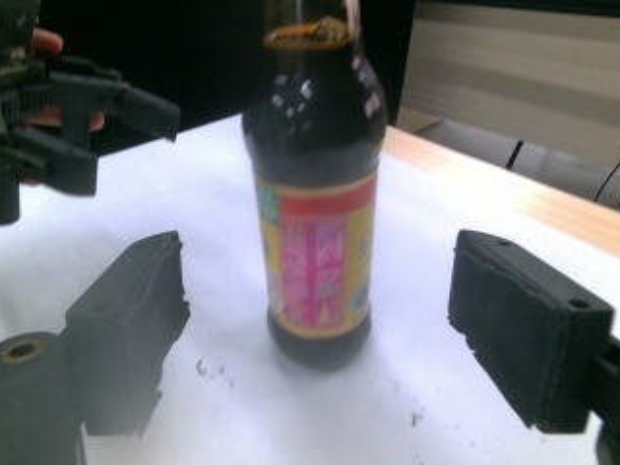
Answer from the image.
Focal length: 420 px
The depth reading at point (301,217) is 0.192 m.
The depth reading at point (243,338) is 0.284 m.
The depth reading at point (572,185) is 1.750 m.
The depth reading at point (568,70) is 1.303 m.
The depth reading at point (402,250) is 0.356 m.
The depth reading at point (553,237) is 0.365 m.
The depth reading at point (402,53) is 1.377 m.
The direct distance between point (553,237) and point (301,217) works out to 0.270 m.
